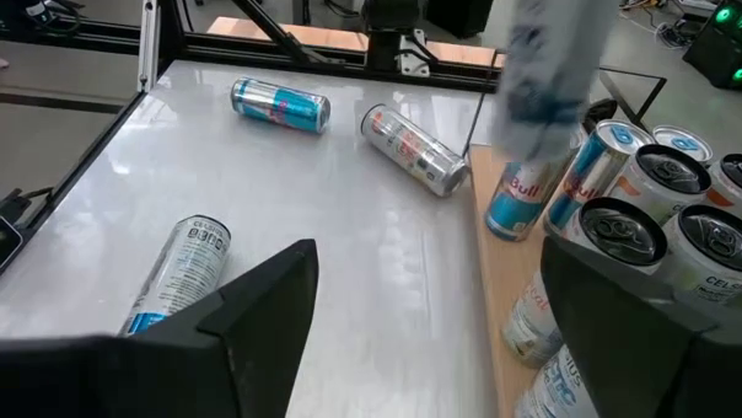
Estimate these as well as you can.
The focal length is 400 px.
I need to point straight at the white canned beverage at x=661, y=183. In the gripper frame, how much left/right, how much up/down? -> right by 18.5 centimeters / down by 3.6 centimeters
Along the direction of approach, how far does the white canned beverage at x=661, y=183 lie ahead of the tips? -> 17.3 centimeters
